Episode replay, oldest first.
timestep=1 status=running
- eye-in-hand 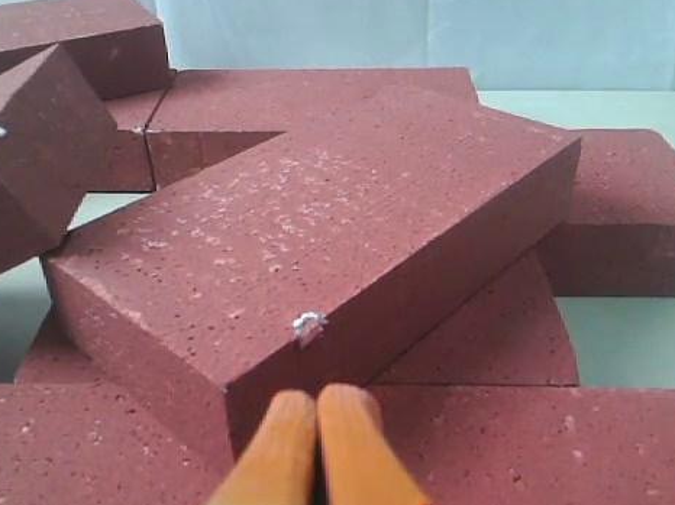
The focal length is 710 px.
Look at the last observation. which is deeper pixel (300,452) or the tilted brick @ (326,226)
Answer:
The tilted brick @ (326,226).
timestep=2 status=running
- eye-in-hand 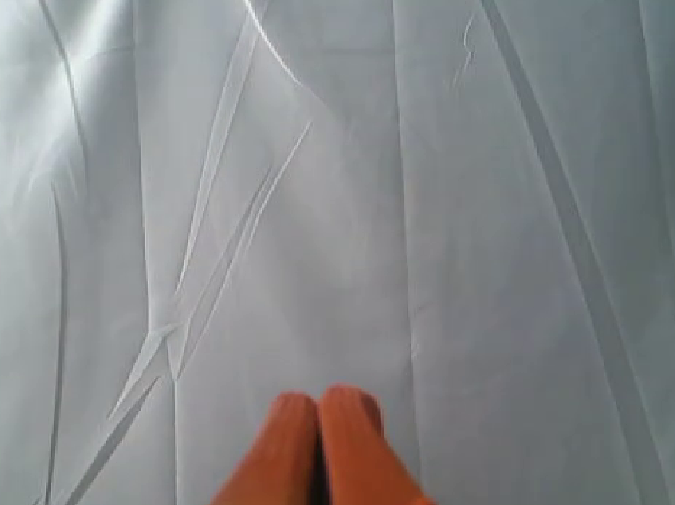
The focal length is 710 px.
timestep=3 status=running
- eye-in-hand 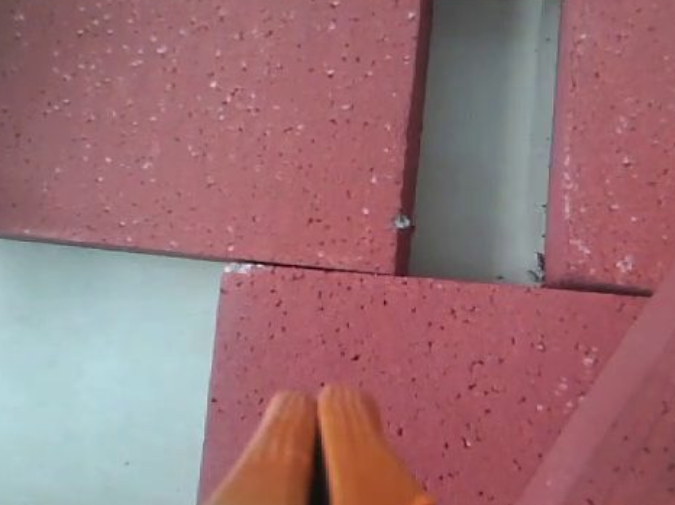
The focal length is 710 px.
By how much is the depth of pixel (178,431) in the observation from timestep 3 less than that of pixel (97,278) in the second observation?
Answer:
46 cm.
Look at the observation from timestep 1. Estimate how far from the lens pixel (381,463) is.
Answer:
9 cm.
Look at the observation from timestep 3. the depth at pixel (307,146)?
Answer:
25 cm.
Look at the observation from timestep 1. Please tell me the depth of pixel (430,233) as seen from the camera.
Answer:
29 cm.
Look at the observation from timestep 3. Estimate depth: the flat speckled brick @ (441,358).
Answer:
23 cm.
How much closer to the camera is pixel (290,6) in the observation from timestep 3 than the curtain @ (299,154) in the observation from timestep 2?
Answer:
50 cm.
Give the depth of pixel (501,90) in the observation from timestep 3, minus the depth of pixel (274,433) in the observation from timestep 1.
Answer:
19 cm.
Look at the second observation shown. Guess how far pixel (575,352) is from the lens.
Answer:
71 cm.
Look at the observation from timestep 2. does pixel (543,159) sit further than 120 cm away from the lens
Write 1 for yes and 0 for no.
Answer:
0
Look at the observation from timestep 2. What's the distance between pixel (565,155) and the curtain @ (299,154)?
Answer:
27 cm.
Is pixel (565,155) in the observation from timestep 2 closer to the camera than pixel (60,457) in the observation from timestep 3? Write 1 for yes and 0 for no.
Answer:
0
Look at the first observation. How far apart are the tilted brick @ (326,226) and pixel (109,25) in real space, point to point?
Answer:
32 cm.
